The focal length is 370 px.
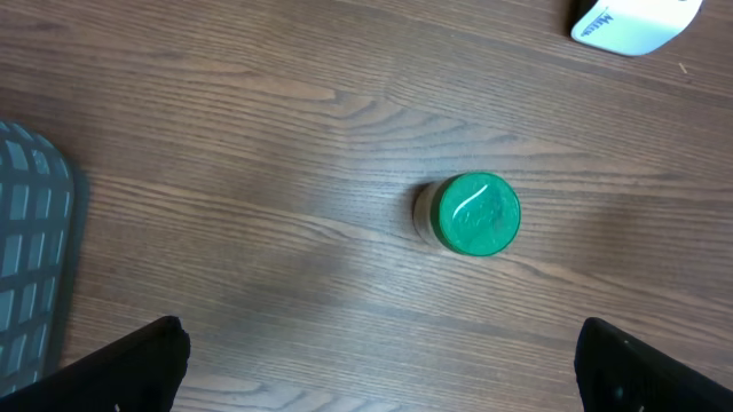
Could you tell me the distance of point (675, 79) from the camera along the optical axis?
39.5 centimetres

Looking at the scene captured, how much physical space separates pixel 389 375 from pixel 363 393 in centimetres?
3.0

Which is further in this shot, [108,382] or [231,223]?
[231,223]

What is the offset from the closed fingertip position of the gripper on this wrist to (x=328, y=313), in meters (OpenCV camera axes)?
(-0.036, 0.066, 0.256)

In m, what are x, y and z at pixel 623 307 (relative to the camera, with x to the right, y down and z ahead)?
(0.266, 0.104, 0.383)

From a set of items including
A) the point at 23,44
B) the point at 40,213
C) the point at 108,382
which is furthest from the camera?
the point at 23,44

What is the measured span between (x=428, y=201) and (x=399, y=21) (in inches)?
7.47

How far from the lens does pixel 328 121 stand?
0.355 meters

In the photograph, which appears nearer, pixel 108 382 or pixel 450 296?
pixel 108 382

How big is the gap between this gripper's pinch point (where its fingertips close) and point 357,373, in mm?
287

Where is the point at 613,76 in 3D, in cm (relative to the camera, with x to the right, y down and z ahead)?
(25.8, -13.8, 38.7)

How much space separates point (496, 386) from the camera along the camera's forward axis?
0.367 metres

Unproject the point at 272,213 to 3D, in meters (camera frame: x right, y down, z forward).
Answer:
(-0.089, 0.006, 0.348)

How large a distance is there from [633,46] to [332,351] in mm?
423

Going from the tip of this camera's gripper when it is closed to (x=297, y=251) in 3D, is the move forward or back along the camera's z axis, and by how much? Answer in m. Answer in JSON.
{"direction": "forward", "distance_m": 0.255}

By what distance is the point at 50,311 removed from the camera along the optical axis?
0.291 m

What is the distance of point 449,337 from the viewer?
0.363 metres

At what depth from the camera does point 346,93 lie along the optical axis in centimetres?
35.8

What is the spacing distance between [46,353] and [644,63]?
62.0 centimetres

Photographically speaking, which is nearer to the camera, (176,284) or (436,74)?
(176,284)

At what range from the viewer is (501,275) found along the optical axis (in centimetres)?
37.0

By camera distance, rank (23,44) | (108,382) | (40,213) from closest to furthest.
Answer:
(108,382)
(40,213)
(23,44)

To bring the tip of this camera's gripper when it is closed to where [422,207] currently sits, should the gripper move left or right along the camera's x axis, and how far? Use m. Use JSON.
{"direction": "right", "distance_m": 0.049}

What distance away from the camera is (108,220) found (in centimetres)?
33.3

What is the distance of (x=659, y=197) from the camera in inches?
15.35

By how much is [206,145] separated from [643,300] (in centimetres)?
46.5

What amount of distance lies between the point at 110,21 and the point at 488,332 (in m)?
0.462
